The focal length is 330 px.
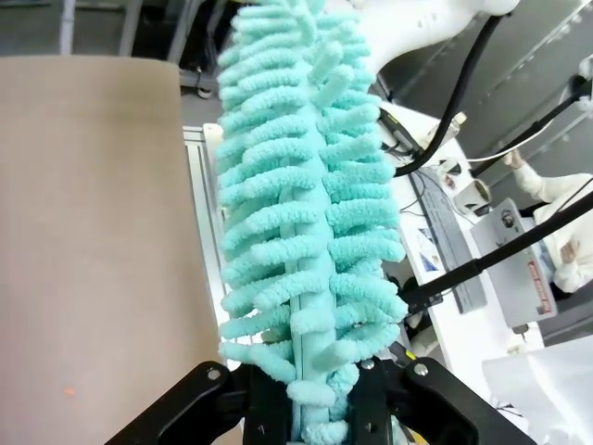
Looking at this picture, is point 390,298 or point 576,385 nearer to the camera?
point 390,298

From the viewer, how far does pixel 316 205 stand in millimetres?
104

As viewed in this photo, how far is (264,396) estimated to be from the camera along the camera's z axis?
0.318ft

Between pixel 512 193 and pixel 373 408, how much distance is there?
2.074 metres

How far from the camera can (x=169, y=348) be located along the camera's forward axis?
1.412 ft

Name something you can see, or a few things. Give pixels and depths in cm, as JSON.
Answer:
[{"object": "grey box", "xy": [521, 269], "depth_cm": 77.9}]

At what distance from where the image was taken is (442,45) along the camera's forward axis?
6.166ft

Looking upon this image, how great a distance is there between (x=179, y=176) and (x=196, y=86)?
53.28 inches

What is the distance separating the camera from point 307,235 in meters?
0.101

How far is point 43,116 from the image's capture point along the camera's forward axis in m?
0.495

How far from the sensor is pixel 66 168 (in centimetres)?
48.0

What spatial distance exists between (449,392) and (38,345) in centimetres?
48.1

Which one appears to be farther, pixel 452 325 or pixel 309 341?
pixel 452 325

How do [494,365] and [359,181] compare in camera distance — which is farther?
[494,365]

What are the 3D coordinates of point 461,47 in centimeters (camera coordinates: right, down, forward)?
(104.0, -126.2, 177.1)

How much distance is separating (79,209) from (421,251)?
71.4 centimetres

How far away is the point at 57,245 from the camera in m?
0.415

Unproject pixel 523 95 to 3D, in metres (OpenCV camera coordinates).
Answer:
(1.285, -0.840, 1.524)
